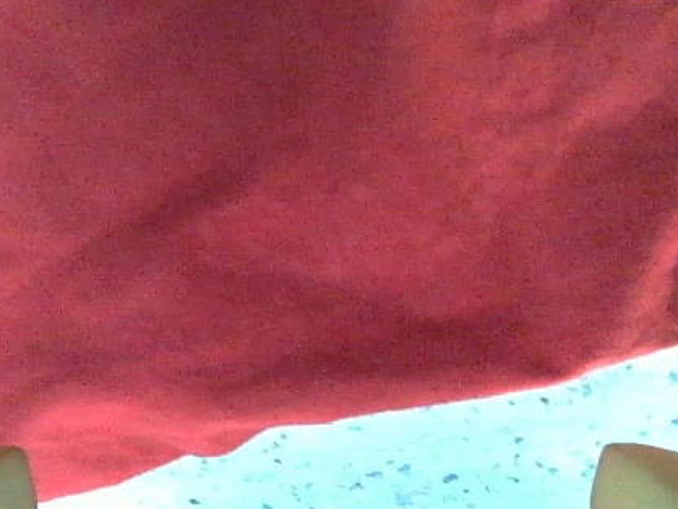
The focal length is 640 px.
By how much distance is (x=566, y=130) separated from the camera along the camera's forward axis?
3.94 inches

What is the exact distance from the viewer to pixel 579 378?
0.118 meters

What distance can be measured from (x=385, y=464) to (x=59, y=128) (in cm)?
9.3

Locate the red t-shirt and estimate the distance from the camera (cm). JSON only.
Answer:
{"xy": [268, 172], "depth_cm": 11.0}

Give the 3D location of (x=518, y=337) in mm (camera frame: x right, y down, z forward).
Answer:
(32, 15, 117)

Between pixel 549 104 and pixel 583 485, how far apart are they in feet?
0.251

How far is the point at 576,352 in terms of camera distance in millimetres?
116

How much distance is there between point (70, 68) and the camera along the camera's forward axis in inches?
4.23

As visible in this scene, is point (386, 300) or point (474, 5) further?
point (386, 300)

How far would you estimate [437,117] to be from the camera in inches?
4.03

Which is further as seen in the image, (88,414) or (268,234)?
(88,414)

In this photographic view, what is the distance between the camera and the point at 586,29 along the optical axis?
0.307ft

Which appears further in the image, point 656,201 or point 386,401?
point 386,401

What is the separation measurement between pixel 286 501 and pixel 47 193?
0.084 metres

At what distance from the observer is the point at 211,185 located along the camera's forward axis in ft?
0.371

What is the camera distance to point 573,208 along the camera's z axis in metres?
0.105

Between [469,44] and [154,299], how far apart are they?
0.075 m

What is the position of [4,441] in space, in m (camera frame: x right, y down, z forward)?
(-0.082, 0.046, 0.150)
